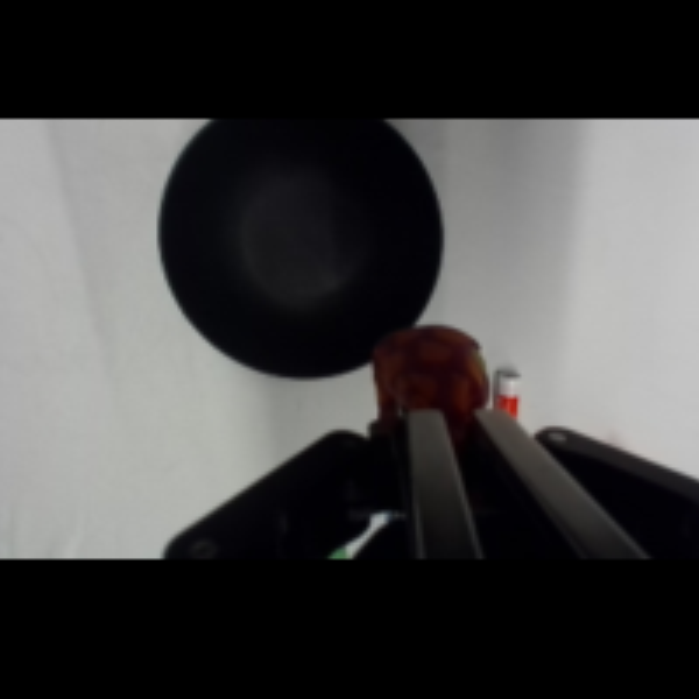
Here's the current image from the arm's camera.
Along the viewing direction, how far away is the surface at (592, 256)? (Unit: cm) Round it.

34

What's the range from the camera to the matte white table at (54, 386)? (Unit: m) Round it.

0.34

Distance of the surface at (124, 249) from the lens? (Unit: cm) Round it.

31

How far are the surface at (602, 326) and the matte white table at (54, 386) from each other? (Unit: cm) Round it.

45

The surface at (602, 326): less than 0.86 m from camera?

yes

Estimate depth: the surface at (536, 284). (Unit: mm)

339

